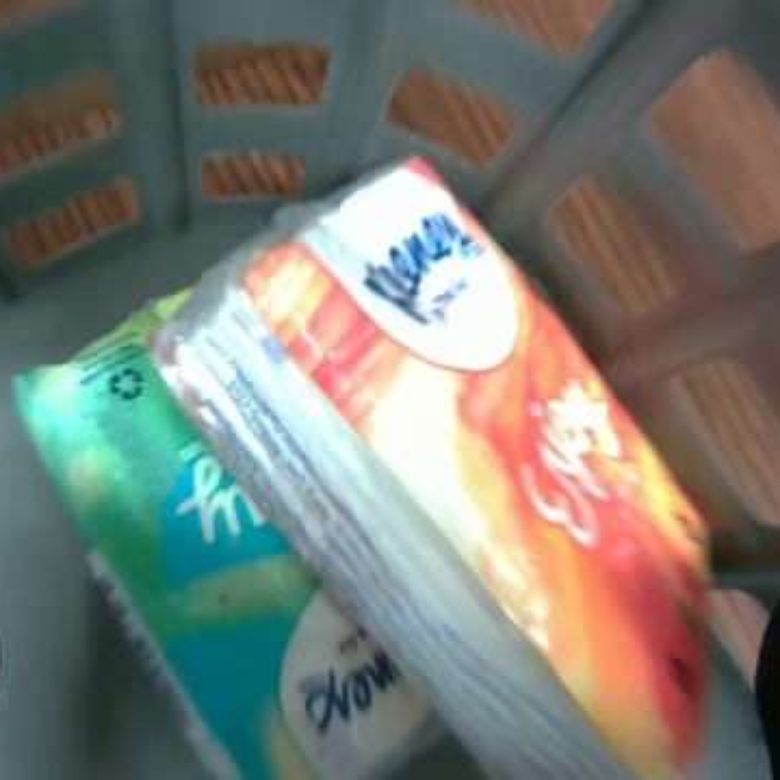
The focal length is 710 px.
The distance separating the green packet from the fingertips is 1.4 cm.
